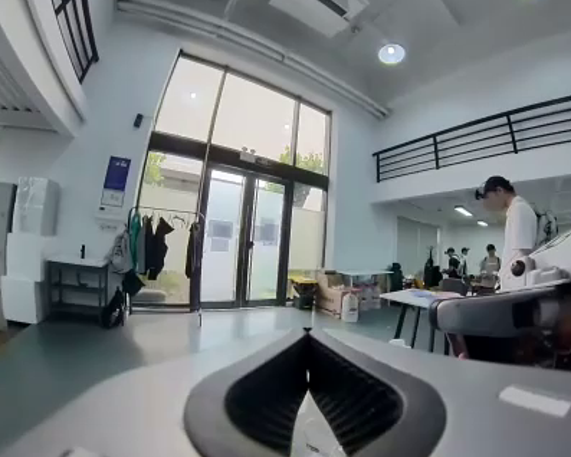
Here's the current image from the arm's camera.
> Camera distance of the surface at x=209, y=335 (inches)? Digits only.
95.9
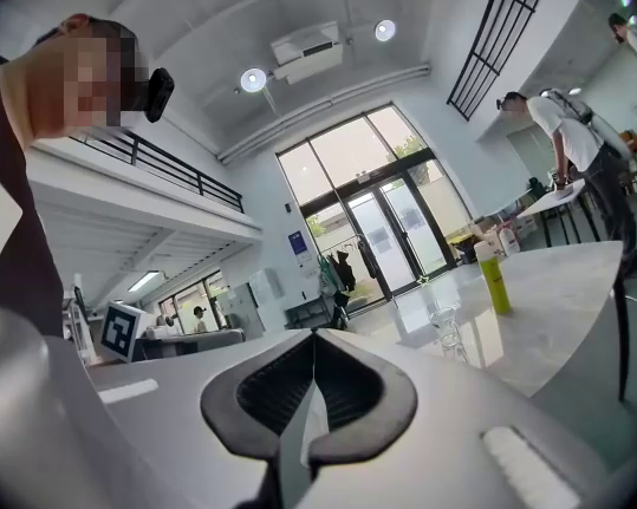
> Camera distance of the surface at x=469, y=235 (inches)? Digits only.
118.0
